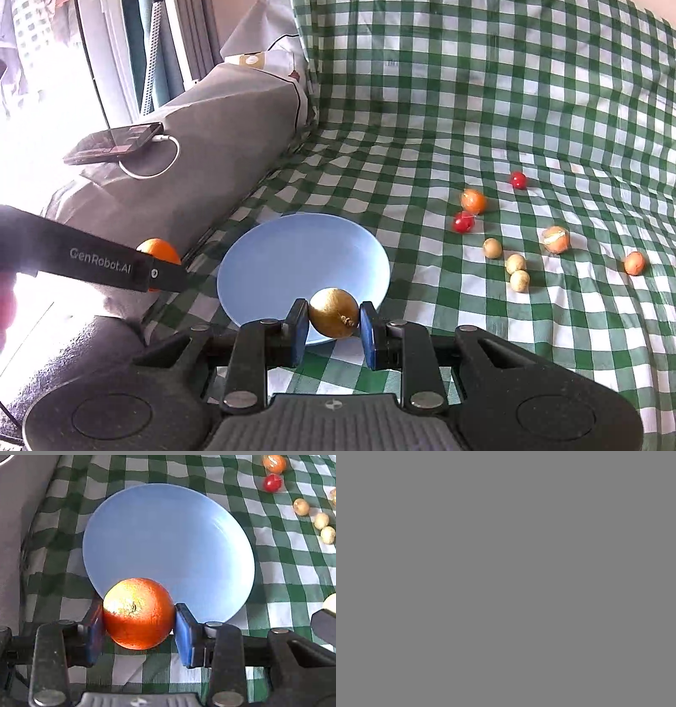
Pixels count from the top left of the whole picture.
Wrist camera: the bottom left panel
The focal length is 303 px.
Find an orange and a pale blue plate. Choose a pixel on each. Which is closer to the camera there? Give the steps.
Orange: pixel (138, 613), depth ≈ 12.8 cm
Pale blue plate: pixel (170, 542), depth ≈ 35.4 cm
Compare the depths: 12.8 < 35.4
Closer to the camera: orange
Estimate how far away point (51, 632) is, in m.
0.092
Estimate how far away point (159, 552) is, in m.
0.344
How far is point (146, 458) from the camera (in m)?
0.439
